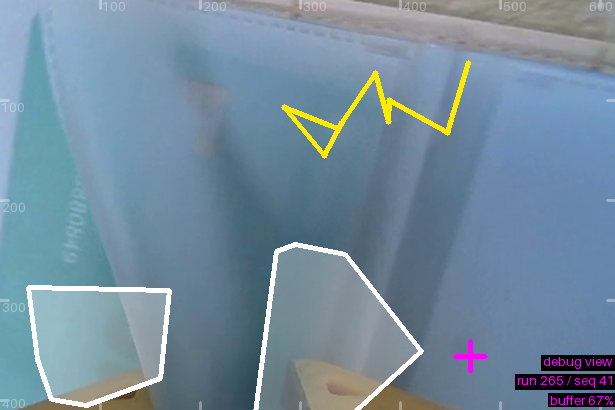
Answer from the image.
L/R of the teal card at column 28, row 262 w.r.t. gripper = left
